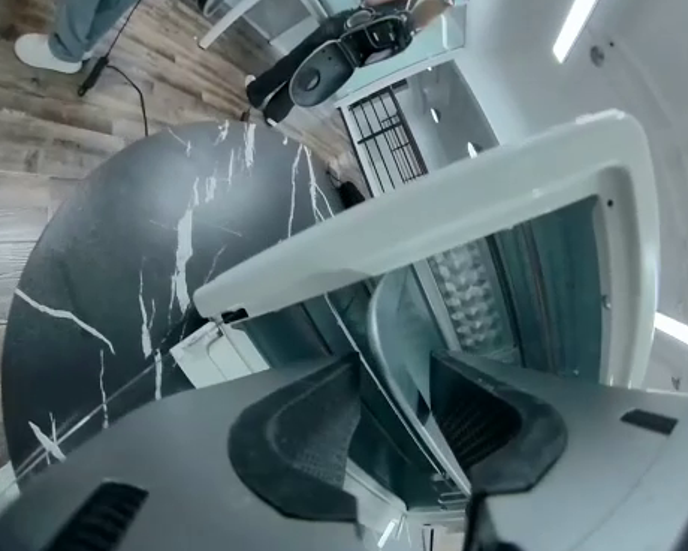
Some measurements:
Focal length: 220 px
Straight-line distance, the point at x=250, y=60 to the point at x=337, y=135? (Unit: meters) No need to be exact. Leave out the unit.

1.54

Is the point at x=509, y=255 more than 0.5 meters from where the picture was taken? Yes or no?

No

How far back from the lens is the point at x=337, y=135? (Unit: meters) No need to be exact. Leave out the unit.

2.76

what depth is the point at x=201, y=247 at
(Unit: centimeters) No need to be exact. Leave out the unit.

18

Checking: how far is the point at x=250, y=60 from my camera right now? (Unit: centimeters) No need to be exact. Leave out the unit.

141

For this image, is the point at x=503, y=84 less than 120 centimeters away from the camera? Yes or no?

No

